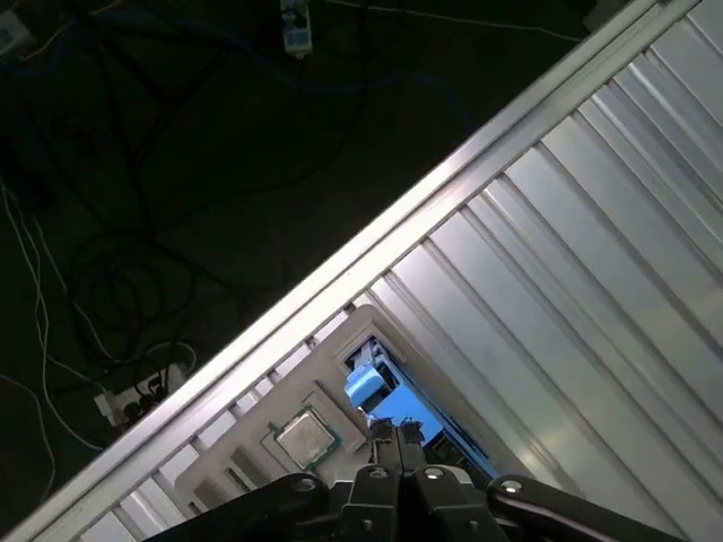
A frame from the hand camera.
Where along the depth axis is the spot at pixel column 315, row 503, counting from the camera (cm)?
10.4
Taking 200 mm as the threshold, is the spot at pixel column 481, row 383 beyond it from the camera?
Yes
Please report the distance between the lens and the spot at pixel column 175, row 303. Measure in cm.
115.7
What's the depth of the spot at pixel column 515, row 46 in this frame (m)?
1.196
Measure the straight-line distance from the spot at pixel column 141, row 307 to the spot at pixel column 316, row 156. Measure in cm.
60.3
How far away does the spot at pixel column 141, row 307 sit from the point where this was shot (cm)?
115.7
